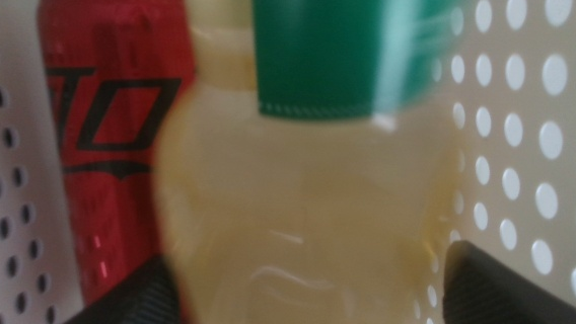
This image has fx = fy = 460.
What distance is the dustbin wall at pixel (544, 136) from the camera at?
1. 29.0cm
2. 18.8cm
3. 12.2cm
3
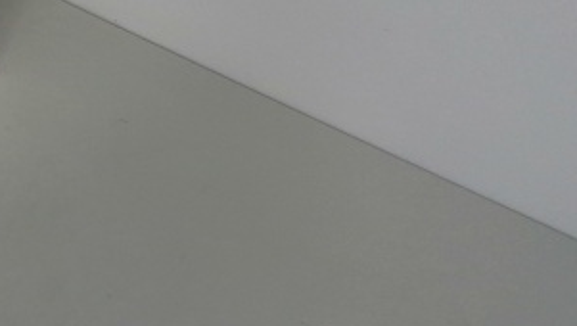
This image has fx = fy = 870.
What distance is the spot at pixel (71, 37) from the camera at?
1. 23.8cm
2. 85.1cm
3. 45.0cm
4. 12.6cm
2
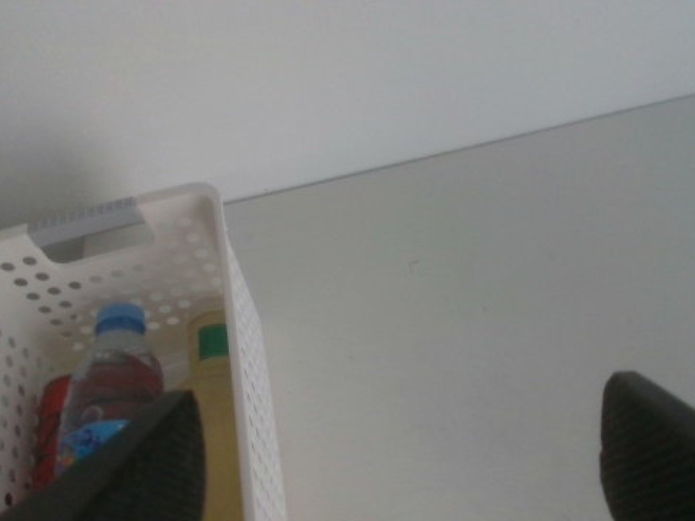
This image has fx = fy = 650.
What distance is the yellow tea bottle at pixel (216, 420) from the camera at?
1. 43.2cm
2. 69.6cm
1
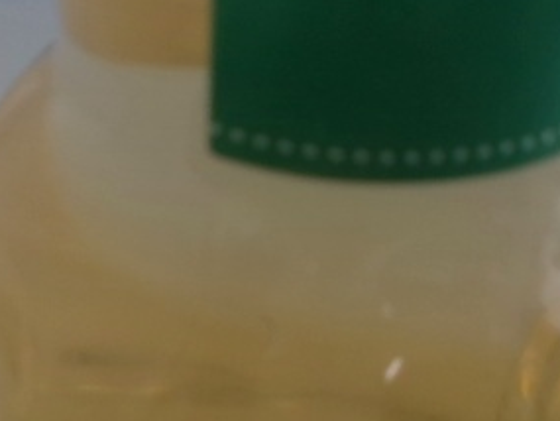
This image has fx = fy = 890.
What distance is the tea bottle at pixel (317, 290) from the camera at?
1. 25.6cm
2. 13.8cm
1
